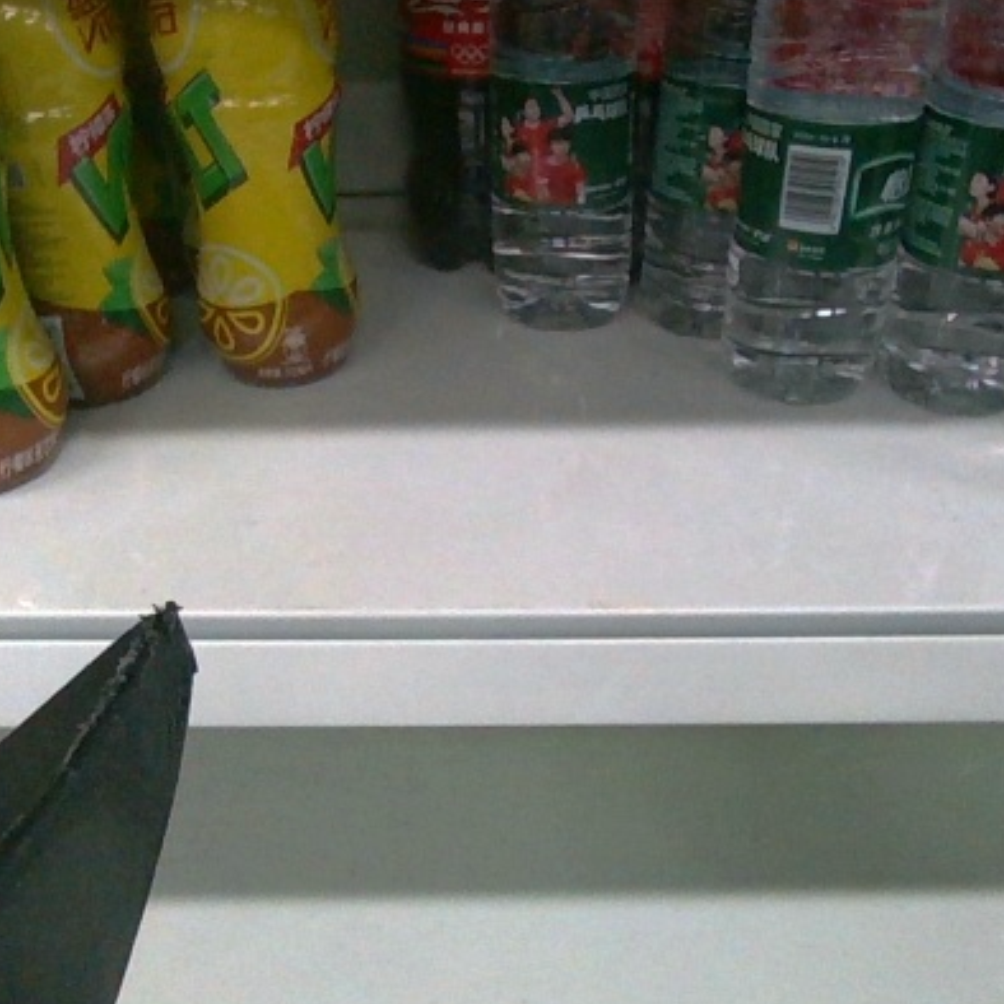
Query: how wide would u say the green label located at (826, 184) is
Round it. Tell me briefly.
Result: Approximately 6 cm.
